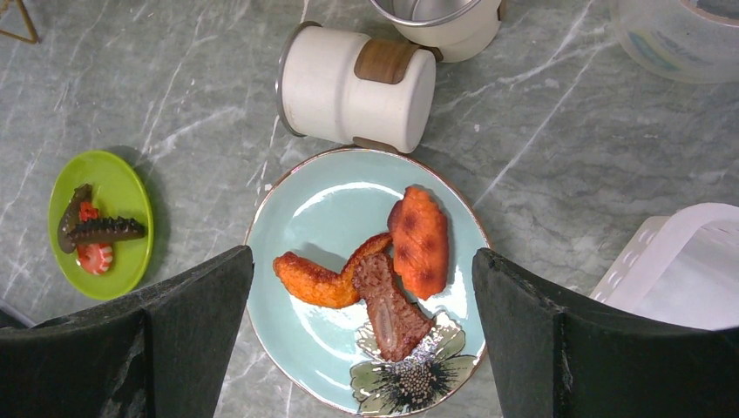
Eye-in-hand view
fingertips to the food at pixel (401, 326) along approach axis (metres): 0.026
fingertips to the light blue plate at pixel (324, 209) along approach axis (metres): 0.107
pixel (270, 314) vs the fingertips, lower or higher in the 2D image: lower
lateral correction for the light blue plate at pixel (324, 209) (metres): 0.035 to the left
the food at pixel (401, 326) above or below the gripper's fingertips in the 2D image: below
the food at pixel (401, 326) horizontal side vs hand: right
